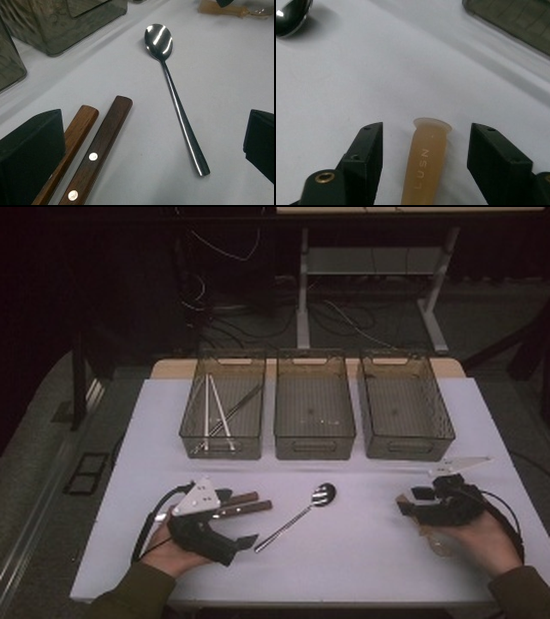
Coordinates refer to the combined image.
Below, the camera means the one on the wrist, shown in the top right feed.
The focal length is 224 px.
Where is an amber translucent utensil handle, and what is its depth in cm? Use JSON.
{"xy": [420, 184], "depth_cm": 10.6}
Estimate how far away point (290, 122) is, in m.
0.141
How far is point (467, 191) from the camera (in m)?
0.114
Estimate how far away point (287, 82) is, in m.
0.155
